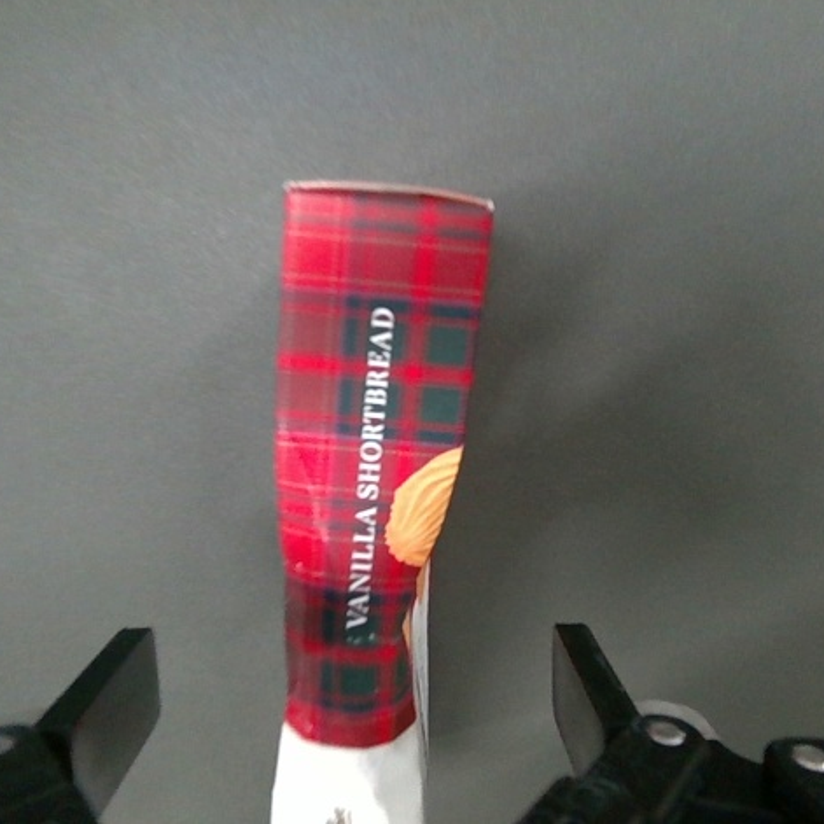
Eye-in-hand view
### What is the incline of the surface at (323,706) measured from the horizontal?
about 16 degrees

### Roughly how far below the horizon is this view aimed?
about 76 degrees

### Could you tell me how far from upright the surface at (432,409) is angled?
about 71 degrees

